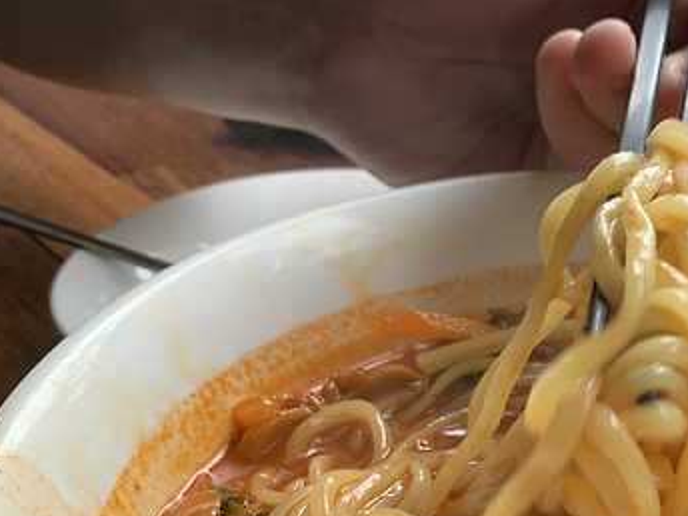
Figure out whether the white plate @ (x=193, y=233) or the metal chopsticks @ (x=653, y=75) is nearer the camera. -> metal chopsticks
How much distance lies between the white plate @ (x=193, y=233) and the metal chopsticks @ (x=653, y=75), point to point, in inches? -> 5.8
